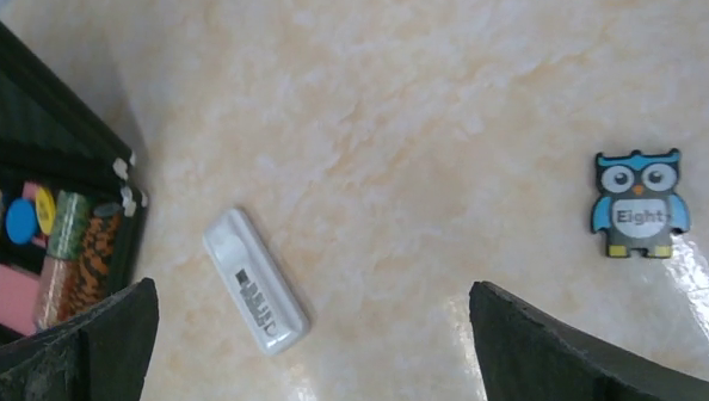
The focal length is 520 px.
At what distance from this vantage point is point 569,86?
1.251 feet

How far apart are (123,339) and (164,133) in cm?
44.3

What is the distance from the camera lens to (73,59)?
0.596 m

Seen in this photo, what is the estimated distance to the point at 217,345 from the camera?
468 mm

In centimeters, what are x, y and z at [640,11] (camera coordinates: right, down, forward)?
(19.7, -13.0, 37.1)

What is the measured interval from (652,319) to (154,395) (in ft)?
1.416

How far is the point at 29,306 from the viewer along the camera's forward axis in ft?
1.776

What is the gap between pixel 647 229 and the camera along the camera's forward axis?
333mm

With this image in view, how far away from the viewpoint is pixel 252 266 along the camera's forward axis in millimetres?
440

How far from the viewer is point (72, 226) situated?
0.503 metres

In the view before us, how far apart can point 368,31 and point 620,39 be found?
193mm

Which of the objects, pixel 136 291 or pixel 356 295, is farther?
pixel 356 295

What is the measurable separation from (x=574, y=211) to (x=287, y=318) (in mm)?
239

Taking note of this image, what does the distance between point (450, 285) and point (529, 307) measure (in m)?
0.278

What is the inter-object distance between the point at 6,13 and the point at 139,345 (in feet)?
2.380

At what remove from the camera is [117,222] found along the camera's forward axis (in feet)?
1.613

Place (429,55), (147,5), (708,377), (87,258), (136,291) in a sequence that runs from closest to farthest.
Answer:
(136,291) < (708,377) < (429,55) < (87,258) < (147,5)

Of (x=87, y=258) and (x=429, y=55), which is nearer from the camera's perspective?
(x=429, y=55)

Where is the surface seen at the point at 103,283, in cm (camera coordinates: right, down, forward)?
(-24.7, 8.2, 49.0)

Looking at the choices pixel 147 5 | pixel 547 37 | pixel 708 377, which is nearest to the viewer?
pixel 708 377

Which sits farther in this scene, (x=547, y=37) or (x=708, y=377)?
(x=547, y=37)

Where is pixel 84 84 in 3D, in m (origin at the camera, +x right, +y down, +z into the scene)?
(-0.313, -0.134, 0.583)

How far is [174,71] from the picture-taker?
529 mm
